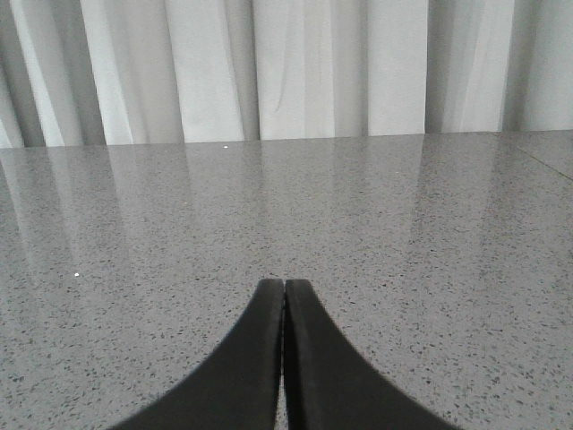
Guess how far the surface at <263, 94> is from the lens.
0.719 m.
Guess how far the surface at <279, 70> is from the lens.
0.702 m.
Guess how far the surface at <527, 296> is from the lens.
0.322 m.
